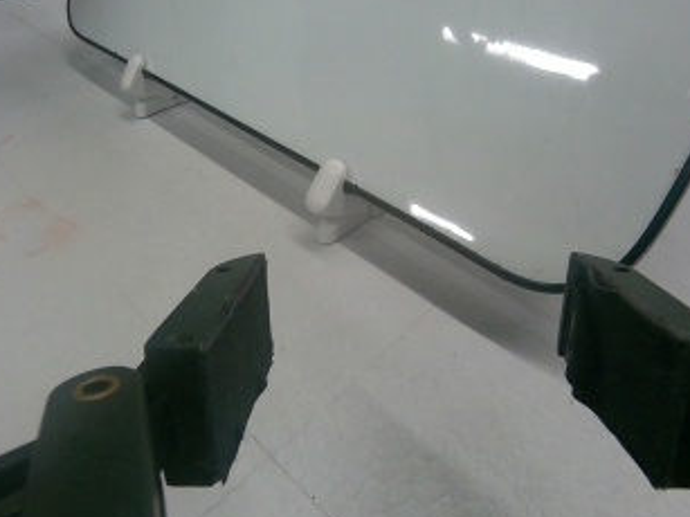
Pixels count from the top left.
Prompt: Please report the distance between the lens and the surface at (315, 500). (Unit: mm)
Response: 139 mm

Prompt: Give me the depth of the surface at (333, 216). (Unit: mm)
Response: 203 mm

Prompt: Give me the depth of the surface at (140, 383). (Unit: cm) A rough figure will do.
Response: 7 cm

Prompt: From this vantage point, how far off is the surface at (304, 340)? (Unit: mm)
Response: 179 mm

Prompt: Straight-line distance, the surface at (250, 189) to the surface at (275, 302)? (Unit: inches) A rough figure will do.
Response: 3 in

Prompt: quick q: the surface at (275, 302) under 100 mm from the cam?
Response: no

